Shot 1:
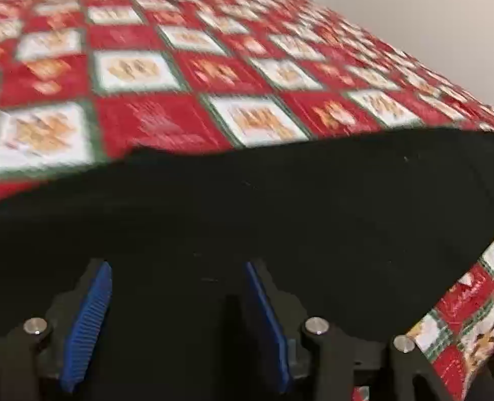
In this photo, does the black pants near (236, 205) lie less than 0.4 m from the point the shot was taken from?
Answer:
yes
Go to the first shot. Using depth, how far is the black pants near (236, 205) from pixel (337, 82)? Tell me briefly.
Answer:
Around 0.300 m, point to point.
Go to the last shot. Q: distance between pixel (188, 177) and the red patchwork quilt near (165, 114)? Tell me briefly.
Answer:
0.099 m or so.
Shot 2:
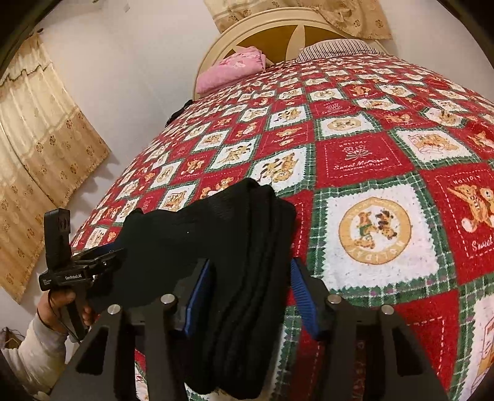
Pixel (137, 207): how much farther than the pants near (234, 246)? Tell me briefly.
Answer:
Around 0.239 m, I think.
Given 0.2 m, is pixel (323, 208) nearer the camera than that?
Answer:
yes
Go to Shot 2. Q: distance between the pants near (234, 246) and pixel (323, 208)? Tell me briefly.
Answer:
I get 0.068 m.
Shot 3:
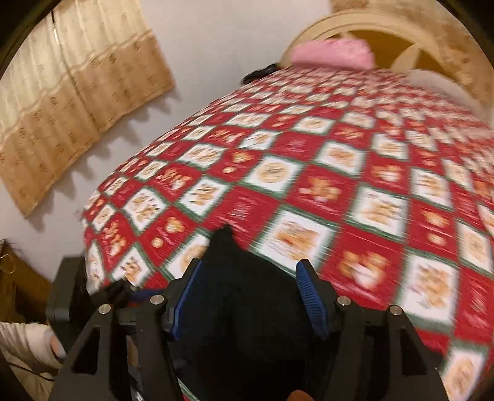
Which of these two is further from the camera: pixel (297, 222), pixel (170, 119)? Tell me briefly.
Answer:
Pixel (170, 119) lies farther out.
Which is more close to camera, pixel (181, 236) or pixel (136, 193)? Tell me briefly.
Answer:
It's pixel (181, 236).
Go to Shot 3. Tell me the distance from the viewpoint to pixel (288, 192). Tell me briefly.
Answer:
The depth is 0.289 m.
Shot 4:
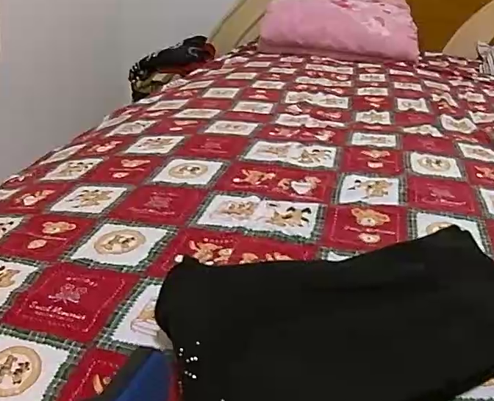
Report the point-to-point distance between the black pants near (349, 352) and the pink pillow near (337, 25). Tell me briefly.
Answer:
Looks like 1.393 m.
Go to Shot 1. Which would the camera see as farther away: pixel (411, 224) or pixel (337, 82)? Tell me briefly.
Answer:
Pixel (337, 82) is farther.
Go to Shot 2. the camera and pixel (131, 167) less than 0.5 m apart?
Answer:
no
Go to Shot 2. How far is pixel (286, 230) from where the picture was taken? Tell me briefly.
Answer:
About 0.125 m from the camera.
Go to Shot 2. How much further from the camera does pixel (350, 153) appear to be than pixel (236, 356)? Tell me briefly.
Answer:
Pixel (350, 153) is 0.087 m farther back.
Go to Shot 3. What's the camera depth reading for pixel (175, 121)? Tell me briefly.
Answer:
I'd estimate 1.420 m.
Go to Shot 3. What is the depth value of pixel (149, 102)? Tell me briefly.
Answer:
1.159 m from the camera.
